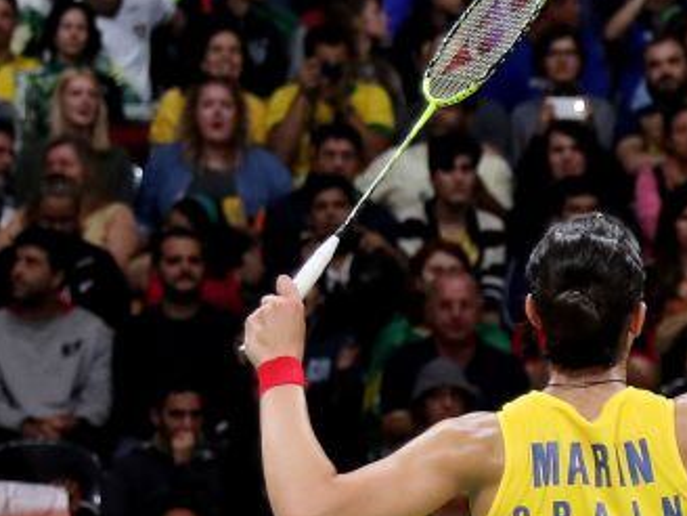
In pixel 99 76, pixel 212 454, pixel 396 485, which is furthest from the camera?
pixel 99 76

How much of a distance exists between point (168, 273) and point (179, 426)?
86cm

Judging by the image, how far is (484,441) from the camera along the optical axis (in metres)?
4.81

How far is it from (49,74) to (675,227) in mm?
2855

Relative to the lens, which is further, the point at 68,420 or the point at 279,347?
the point at 68,420

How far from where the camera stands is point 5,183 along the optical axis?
1240 centimetres

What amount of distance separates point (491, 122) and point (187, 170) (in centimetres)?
138

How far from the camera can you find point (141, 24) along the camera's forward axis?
44.8 ft

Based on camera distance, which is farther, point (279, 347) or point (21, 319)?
point (21, 319)

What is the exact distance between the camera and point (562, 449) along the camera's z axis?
482 cm

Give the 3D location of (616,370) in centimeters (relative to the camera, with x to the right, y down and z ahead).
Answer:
(44, 18, 488)

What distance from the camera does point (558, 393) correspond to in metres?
4.89

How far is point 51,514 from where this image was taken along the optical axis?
867 centimetres

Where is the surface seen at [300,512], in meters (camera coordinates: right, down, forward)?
(-0.07, 0.39, 4.62)

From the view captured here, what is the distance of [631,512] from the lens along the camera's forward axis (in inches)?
189

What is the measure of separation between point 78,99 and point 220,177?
672 millimetres

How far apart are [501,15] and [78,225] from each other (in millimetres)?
6047

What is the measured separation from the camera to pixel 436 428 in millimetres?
4865

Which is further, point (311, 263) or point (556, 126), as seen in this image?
point (556, 126)

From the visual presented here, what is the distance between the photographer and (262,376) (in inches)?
186

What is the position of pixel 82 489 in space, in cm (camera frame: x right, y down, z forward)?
(-91, 81, 1059)

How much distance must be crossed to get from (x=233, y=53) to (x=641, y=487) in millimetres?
8271

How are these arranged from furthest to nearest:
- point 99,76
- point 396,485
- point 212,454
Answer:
point 99,76, point 212,454, point 396,485
